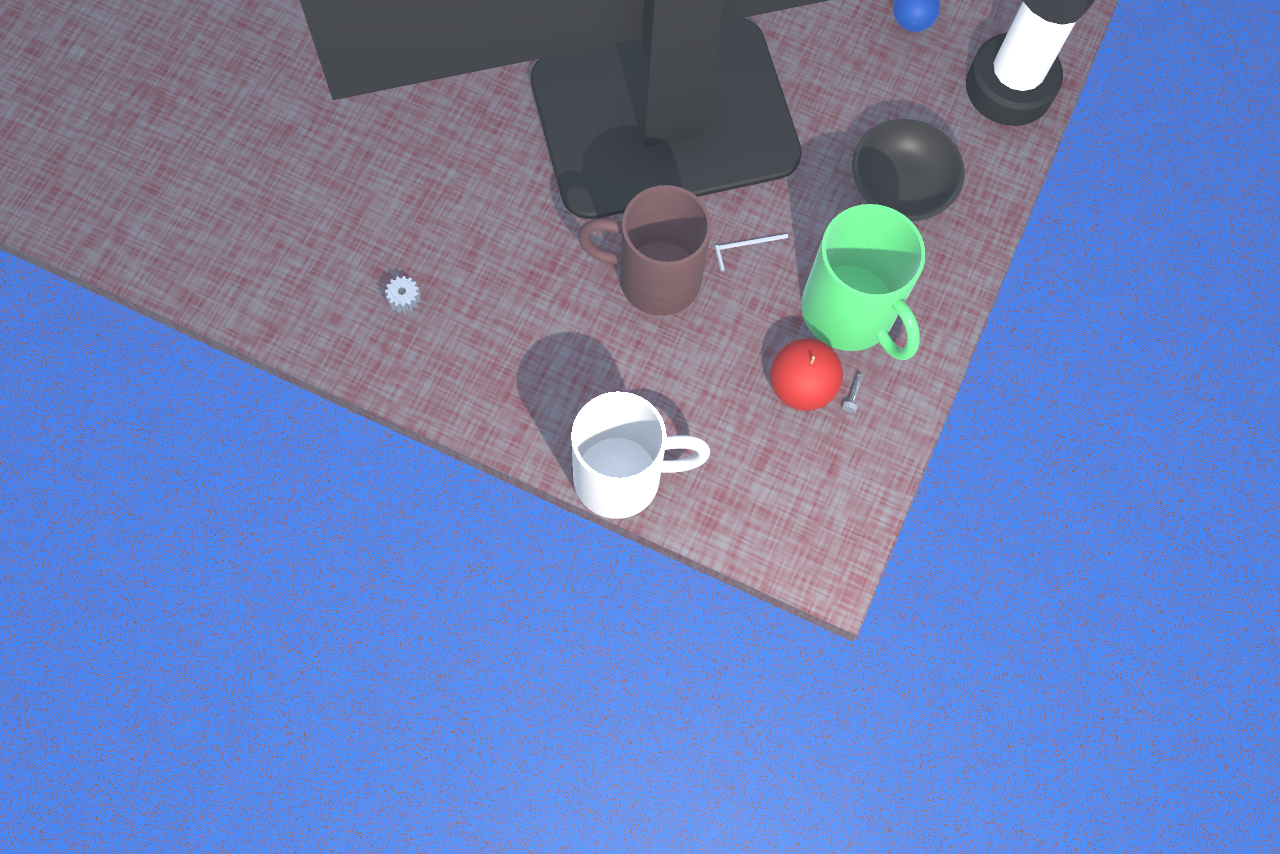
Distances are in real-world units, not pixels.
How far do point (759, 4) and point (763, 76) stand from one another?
5.67 inches

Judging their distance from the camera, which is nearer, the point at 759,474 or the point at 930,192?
the point at 759,474

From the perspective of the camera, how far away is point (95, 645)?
1797mm

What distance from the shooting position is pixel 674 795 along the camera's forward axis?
1.760 meters

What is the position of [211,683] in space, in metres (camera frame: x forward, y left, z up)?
(1.786, 0.570, -0.341)

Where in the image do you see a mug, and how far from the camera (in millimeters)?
(622, 451), 1109 millimeters

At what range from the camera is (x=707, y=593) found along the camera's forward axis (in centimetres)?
184.8

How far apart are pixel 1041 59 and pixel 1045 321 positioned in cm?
89.8

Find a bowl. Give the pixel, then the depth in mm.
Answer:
[908, 168], 1204 mm

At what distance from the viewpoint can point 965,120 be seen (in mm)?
1227

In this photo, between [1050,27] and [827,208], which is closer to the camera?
[1050,27]

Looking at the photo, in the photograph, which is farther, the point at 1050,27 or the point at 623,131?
the point at 623,131

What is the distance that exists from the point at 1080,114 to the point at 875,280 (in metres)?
1.128

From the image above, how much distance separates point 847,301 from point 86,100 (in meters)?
0.702

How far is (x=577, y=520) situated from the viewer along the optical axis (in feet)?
6.153

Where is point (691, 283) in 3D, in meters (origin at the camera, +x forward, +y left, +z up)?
(1.112, -0.043, 0.119)

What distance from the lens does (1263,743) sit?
1.808m

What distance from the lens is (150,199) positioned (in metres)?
1.173

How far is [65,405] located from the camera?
1.904 m
